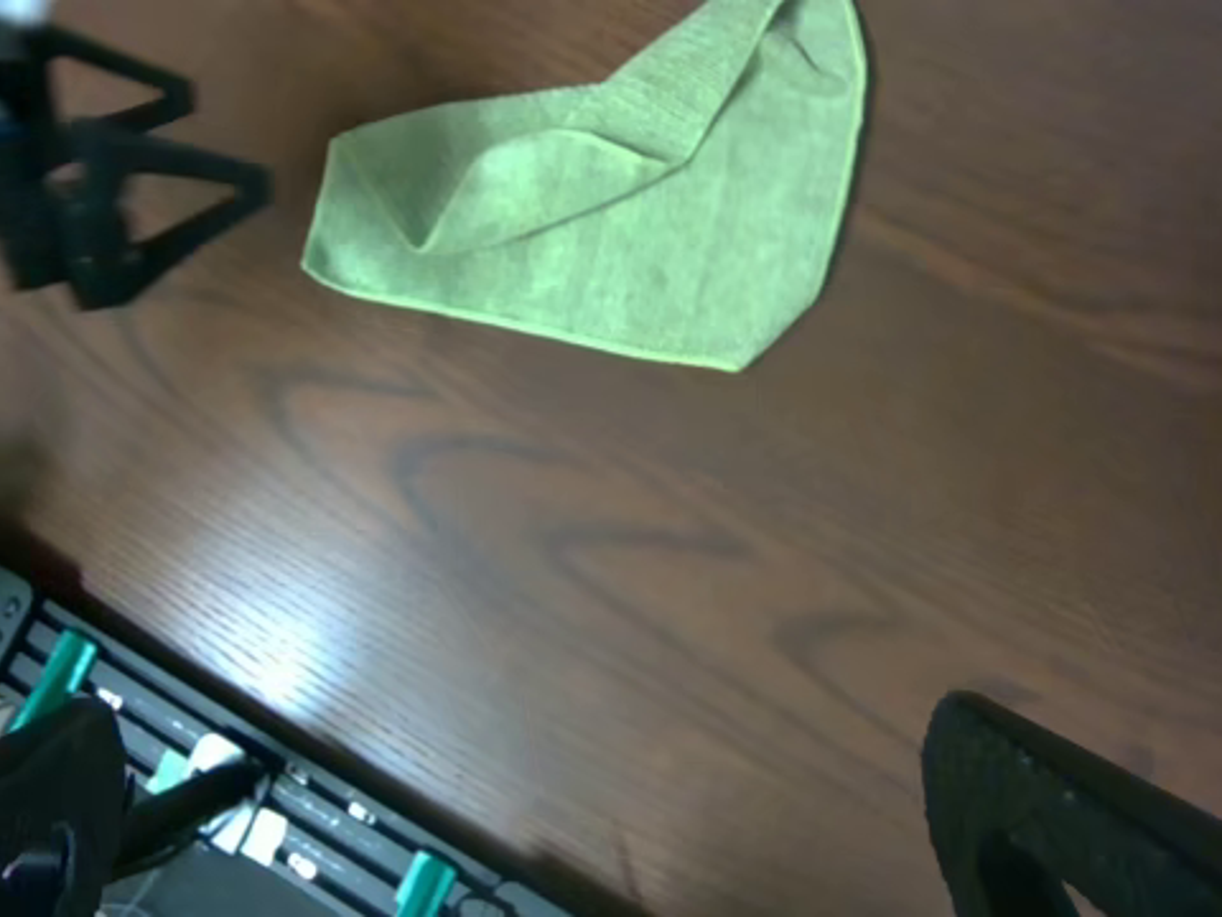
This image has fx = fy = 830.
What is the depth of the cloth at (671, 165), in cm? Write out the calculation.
True span ≈ 26.8 cm
Edges: (401, 115), (846, 198)
Span in pixels = √((846 - 401)² + (198 - 115)²) = 453 px
Distance from the camera = focal length · true span / span in pixels = 830 · 26.8 / 453 = 49.1 cm
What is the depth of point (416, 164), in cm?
50.3
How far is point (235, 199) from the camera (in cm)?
32.8
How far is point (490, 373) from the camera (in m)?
0.480
